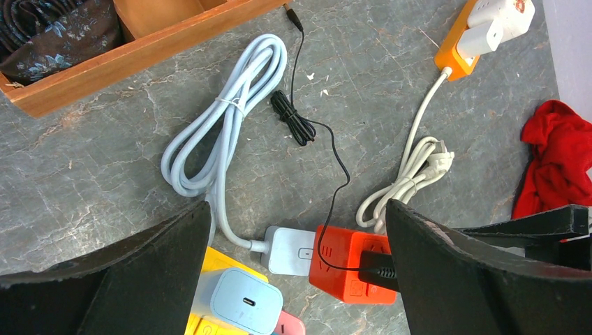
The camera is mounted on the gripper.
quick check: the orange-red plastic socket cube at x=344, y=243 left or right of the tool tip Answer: Right!
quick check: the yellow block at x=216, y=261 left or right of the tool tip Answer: Left!
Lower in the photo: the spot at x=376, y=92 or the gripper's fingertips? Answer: The gripper's fingertips.
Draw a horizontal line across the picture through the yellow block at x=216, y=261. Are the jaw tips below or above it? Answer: Above.
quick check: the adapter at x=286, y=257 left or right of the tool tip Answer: Left!
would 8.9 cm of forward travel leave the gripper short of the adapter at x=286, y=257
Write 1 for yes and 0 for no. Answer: 0
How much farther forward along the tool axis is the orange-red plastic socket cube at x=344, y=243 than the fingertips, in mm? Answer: Roughly 34 mm.
